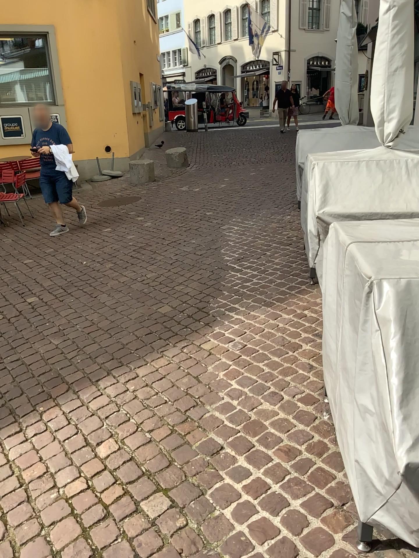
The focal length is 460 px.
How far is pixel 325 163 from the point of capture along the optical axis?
11.4ft

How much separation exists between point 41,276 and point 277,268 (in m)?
2.39

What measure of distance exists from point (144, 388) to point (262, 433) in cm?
77

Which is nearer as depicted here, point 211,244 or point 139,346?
point 139,346

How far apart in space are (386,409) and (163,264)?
11.7 feet

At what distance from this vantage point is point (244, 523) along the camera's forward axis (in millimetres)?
1662

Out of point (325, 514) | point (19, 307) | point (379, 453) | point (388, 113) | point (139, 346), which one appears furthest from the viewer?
point (19, 307)

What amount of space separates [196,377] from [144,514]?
0.94 meters

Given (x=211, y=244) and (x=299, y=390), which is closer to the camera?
(x=299, y=390)

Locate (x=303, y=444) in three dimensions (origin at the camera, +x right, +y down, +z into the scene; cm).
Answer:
(41, 74, 200)

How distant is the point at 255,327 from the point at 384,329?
1.90 metres

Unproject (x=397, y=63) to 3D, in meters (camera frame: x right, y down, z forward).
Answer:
(1.38, -1.53, 3.39)

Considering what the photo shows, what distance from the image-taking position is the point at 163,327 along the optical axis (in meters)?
3.27

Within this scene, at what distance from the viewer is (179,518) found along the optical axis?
1715mm

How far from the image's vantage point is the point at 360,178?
3.37m

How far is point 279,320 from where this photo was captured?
312cm

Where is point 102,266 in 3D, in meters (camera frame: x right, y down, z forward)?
(-1.09, -0.07, 4.79)

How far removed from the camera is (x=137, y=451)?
6.86ft

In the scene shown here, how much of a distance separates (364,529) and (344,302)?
759 mm

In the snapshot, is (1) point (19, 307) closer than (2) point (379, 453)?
No

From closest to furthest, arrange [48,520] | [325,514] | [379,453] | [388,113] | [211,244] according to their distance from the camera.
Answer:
1. [379,453]
2. [325,514]
3. [48,520]
4. [388,113]
5. [211,244]

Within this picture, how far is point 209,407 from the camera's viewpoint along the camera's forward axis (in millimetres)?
2336

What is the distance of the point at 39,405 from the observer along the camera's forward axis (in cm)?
254
